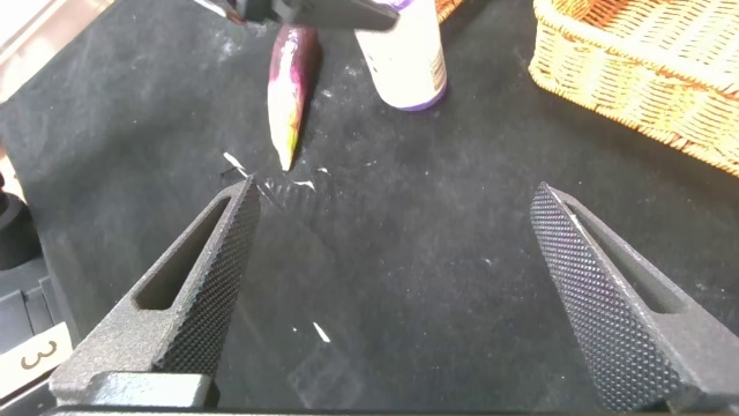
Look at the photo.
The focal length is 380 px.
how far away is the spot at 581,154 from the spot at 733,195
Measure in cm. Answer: 9.0 centimeters
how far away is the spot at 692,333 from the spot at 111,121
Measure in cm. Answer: 60.1 centimeters
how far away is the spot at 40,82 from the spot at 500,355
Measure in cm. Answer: 78.1 centimeters
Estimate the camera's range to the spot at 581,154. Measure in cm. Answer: 27.8 centimeters
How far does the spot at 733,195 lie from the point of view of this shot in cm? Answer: 23.5 centimeters
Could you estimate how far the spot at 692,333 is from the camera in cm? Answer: 7.2 centimeters
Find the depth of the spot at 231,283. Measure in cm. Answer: 11.0 centimeters
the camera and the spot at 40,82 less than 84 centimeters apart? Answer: yes
